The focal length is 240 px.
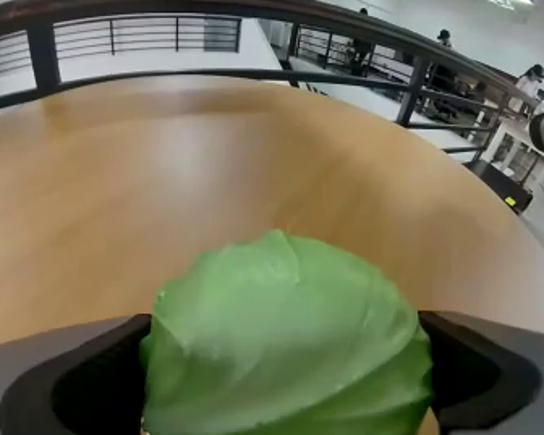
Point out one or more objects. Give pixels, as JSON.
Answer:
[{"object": "cabbage", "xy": [289, 369]}]

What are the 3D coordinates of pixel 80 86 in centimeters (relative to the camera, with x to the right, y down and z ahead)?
(-49.2, -32.0, 47.3)

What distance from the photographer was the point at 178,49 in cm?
509.2

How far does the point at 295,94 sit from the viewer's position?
0.503 m

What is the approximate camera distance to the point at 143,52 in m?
4.815

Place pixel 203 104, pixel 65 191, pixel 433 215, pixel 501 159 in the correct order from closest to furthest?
1. pixel 65 191
2. pixel 433 215
3. pixel 203 104
4. pixel 501 159

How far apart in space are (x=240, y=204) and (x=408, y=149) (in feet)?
1.031

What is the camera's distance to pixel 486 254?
0.660 ft

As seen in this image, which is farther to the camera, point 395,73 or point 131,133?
point 395,73

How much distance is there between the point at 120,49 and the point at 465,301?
7009 millimetres

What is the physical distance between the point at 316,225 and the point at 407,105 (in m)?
1.084

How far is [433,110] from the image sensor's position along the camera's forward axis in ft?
9.571

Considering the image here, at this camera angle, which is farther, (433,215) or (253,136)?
(253,136)

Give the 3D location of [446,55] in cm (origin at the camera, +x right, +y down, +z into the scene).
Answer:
(79.4, -72.7, 80.9)

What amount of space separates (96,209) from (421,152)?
0.459 m

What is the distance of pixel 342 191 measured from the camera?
25.3cm

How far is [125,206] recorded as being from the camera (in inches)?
7.88

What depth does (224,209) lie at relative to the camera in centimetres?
21.2
